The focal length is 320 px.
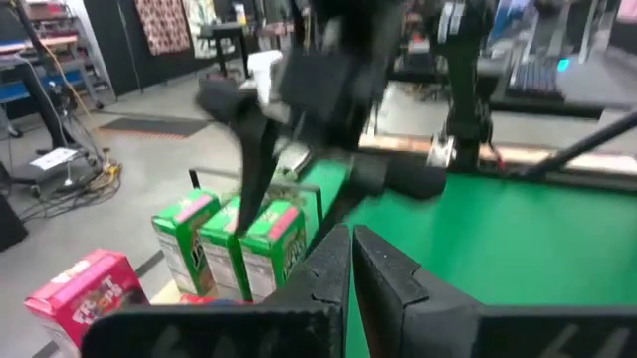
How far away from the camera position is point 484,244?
21.13 inches

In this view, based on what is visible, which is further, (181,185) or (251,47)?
(251,47)

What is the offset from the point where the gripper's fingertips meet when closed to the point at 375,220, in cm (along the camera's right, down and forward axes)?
(9.3, 5.3, 50.6)

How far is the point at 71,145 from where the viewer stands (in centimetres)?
303.4

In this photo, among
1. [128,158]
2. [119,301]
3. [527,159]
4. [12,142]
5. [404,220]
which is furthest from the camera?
[12,142]

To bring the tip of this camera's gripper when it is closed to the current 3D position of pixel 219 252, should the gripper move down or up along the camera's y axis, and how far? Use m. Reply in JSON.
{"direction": "down", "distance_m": 0.057}

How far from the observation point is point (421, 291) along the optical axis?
2.45 inches

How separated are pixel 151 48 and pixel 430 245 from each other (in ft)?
19.571

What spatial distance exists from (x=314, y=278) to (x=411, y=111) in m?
3.744

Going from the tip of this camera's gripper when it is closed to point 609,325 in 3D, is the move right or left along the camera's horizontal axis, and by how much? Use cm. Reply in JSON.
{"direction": "right", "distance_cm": 2.2}

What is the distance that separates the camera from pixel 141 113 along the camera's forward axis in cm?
434.9

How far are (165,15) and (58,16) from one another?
1467mm

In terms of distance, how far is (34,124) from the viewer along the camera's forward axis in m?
3.822

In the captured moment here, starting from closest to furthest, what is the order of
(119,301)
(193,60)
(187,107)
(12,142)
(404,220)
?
(119,301) → (404,220) → (12,142) → (187,107) → (193,60)

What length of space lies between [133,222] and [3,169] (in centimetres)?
141.9

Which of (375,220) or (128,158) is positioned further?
(128,158)

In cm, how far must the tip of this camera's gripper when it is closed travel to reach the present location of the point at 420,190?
11.5

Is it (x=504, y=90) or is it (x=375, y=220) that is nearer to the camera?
(x=375, y=220)

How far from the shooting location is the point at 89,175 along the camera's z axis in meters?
2.716

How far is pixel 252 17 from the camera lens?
4359 millimetres

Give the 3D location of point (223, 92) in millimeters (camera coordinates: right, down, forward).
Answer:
(-70, -64, 230)

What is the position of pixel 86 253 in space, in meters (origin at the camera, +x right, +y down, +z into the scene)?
(-1.423, 0.429, 1.929)

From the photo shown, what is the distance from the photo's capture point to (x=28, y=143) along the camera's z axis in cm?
339.9

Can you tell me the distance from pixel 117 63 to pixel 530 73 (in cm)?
555.8

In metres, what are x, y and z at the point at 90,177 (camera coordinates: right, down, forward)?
(-1.957, -0.040, 2.702)

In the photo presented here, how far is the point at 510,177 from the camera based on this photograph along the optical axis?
697 mm

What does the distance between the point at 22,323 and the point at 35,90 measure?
203.4cm
